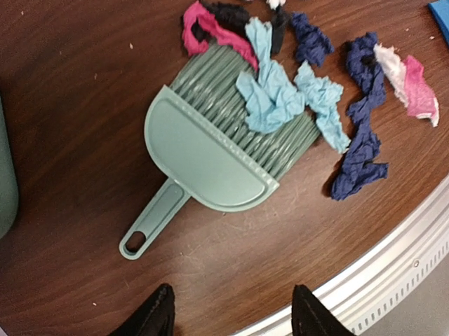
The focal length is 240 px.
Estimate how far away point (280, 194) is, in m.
0.200
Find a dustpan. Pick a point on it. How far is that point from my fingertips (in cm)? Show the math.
Where the fingertips would meet: pixel (233, 297), depth: about 9.3 cm
Dustpan: pixel (223, 164), depth: about 18.1 cm
Ahead = object depth - fingertip depth = 18.1 - 9.3 = 8.8 cm
Right of the fingertips: about -0.7 cm
Down from the fingertips: about -6.1 cm
Straight-line distance = sqrt(ahead^2 + right^2 + down^2) = sqrt(8.8^2 + (-0.7)^2 + (-6.1)^2) = 10.7 cm
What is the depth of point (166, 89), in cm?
16.8
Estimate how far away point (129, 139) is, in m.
0.177
